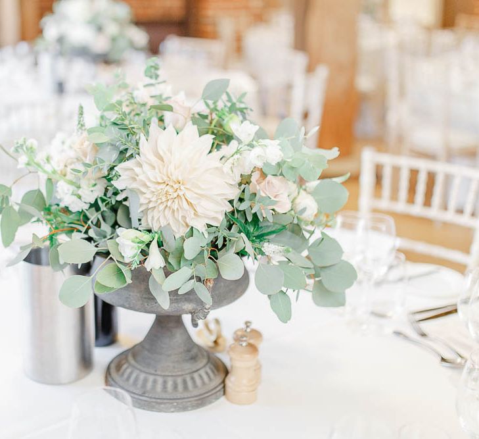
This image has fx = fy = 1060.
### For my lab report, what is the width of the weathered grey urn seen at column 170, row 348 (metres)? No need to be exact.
0.2 metres

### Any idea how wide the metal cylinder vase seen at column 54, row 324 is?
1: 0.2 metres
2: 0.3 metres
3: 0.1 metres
3

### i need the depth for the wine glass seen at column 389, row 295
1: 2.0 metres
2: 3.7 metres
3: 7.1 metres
1

